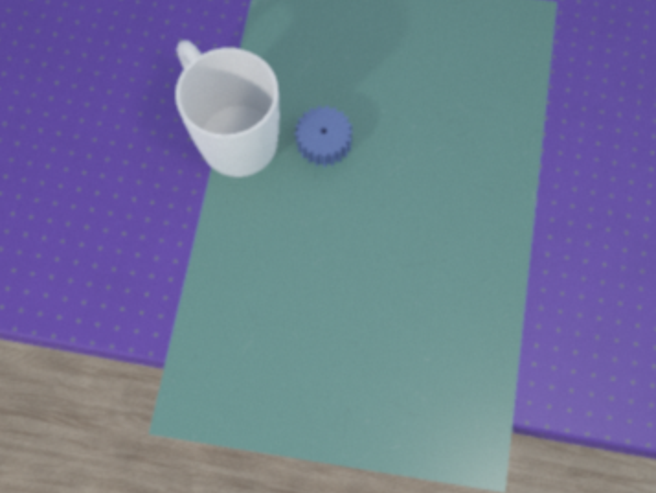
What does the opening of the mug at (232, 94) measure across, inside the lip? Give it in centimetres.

7

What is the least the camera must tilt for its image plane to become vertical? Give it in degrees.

69

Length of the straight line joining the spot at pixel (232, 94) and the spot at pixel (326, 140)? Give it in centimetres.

8

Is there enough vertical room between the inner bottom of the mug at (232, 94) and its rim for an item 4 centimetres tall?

yes

